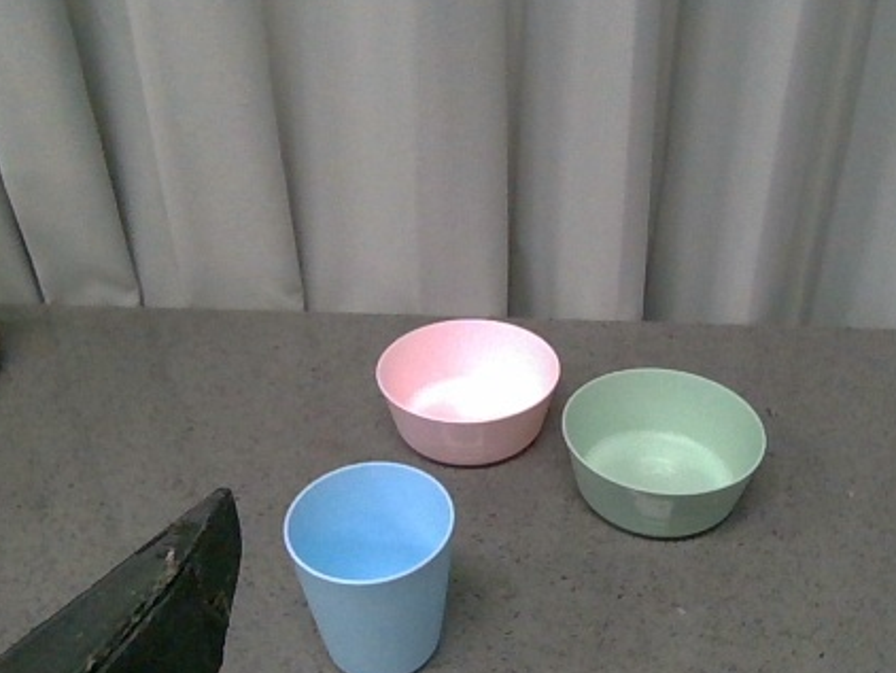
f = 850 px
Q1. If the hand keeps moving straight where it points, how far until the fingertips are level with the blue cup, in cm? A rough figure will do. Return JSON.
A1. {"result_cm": 24}

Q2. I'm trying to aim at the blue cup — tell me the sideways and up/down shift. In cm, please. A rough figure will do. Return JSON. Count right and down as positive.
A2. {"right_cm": -8, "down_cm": 23}

